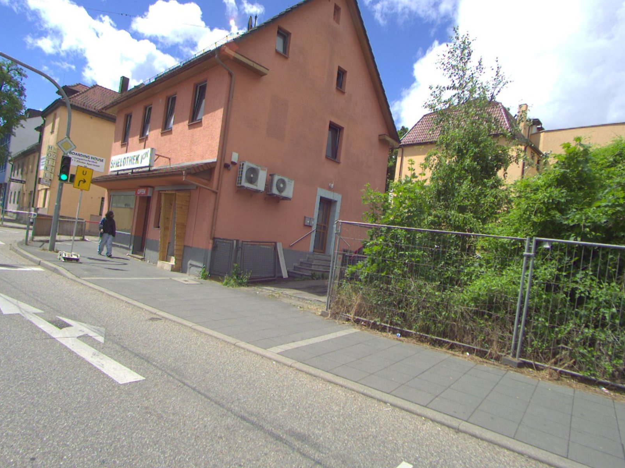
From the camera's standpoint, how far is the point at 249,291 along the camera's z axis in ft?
33.6

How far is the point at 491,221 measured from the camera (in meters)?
8.17

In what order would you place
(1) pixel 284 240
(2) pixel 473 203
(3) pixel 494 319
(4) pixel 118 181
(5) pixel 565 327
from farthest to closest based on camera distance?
(4) pixel 118 181
(1) pixel 284 240
(2) pixel 473 203
(3) pixel 494 319
(5) pixel 565 327

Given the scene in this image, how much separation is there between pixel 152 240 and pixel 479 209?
1103 cm

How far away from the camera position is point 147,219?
51.1 feet

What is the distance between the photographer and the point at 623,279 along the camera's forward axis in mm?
5867

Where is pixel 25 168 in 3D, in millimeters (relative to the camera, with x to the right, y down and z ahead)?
(-25484, -5611, 33881)

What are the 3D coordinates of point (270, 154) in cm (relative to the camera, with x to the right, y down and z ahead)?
(-140, -258, 1297)

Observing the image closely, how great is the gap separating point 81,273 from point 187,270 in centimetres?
326

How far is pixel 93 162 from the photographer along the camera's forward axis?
92.0 feet

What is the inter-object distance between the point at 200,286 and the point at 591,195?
854cm

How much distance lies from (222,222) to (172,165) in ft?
11.5

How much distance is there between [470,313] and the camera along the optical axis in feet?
21.3

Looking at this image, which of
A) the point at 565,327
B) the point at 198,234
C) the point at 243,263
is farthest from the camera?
the point at 198,234

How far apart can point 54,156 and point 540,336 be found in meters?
29.8

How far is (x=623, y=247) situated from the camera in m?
5.84

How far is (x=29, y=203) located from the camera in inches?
1252

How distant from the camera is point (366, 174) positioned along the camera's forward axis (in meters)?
16.8

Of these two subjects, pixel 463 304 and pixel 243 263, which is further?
pixel 243 263

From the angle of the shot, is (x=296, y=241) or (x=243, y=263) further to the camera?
(x=296, y=241)

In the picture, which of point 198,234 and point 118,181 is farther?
point 118,181

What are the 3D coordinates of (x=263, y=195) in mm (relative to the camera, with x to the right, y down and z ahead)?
(-1632, -1242, 12783)

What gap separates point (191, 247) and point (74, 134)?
21.2 m
